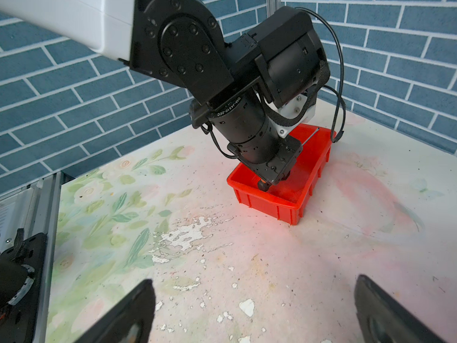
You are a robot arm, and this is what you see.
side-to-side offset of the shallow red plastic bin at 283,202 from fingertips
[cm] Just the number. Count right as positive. +5.3
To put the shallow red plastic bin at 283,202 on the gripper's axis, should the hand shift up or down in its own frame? down
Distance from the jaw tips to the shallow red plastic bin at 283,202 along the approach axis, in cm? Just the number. 19.1
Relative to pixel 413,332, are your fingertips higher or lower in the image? higher
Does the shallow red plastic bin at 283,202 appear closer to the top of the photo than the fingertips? yes
